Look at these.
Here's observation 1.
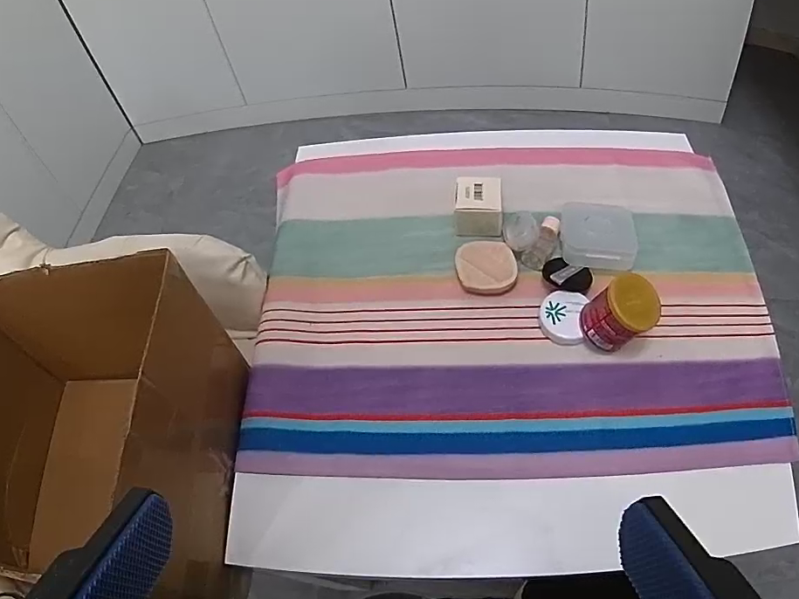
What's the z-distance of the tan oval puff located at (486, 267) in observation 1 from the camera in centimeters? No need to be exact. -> 55
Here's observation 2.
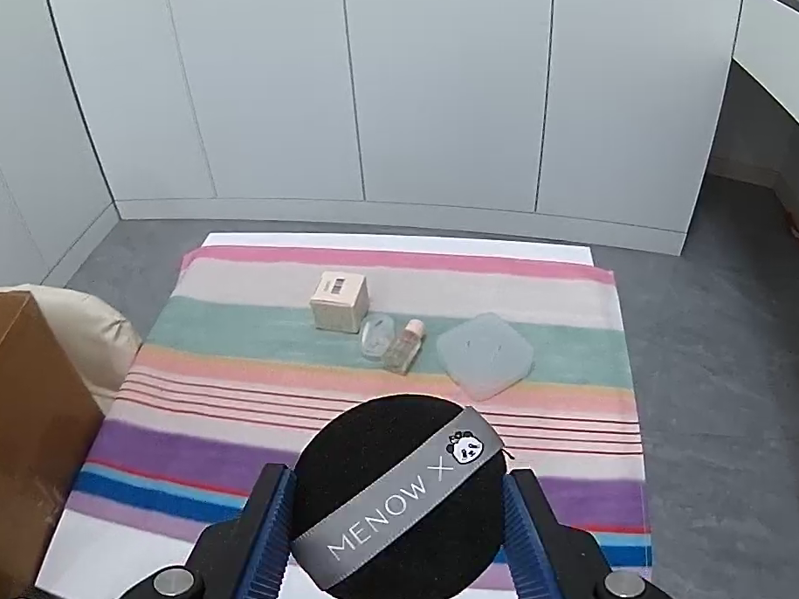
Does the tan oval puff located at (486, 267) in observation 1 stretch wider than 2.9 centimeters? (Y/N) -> Y.
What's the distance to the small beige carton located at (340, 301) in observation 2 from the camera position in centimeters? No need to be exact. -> 58
